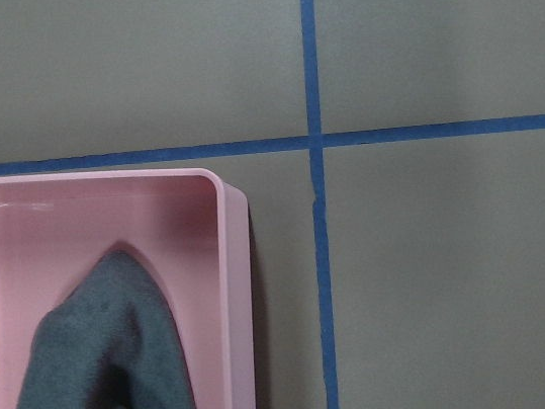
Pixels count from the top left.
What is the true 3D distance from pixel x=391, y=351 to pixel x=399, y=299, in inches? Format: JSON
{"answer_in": 1.6}
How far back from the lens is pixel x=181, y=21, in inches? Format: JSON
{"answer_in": 14.6}
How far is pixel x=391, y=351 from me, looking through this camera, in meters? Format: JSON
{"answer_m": 0.350}
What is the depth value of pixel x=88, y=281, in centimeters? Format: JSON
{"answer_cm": 34.8}
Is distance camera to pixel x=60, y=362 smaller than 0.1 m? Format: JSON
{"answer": false}
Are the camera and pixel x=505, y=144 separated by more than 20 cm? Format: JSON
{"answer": true}
